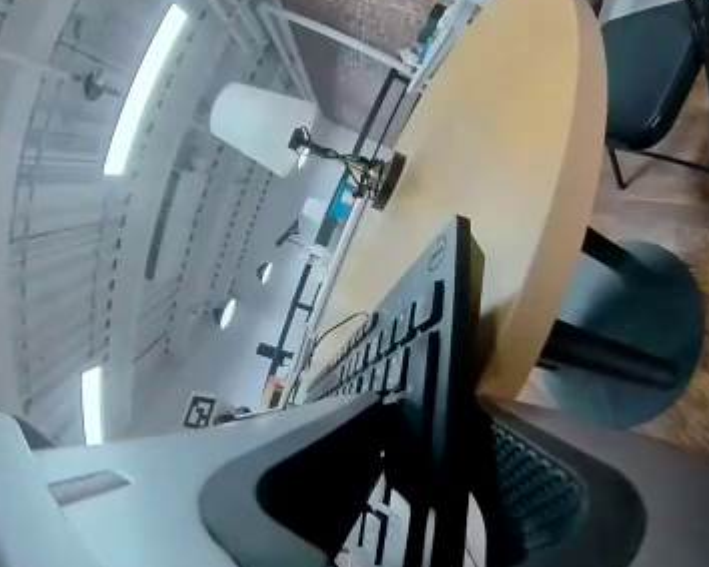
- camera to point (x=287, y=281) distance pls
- About 16.9 feet.
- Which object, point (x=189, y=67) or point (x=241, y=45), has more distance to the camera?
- Point (x=241, y=45).
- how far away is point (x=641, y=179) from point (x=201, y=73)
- About 12.1 feet.
